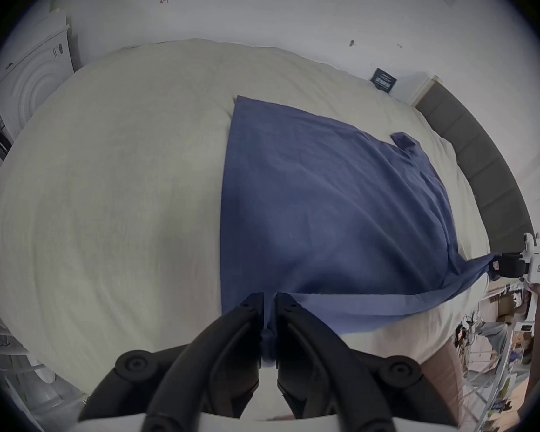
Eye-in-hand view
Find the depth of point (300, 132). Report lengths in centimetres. 31.1cm.
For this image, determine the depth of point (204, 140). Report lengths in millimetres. 248mm.
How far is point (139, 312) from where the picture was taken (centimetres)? 14.1cm.
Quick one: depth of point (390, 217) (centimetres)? 27.6cm.
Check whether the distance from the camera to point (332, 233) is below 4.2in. No.
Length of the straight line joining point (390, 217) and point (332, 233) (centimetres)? 14.1cm.
